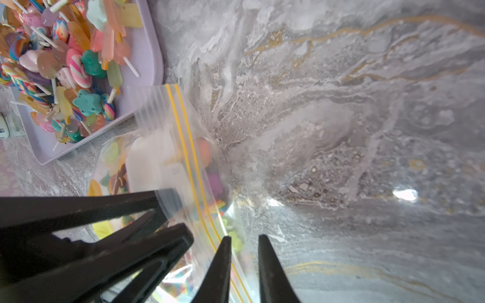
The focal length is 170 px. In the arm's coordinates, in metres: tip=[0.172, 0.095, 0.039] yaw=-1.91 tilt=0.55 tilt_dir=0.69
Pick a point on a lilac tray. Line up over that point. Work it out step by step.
Lilac tray: pixel (145, 58)
Going straight down, the gripper lands at: (265, 214)
Gap right in the picture ≈ -0.111 m
Gap up in the picture ≈ 0.110 m
Picture right, in the arm's axes = (cos(yaw), sin(yaw)) = (cos(-1.91), sin(-1.91)) = (-0.333, -0.943)
Picture up, in the arm's axes = (-sin(yaw), cos(yaw)) = (0.943, -0.333)
Move = gap right × picture right + gap up × picture up = -0.111 × (-0.333, -0.943) + 0.110 × (0.943, -0.333) = (0.141, 0.068) m
Goal = tip + move = (0.172, 0.095) + (0.141, 0.068) = (0.313, 0.163) m
Distance to move = √(0.141² + 0.068²) = 0.157 m
Lined up before moving (within 0.02 m)? 0.157 ≥ 0.02, so no
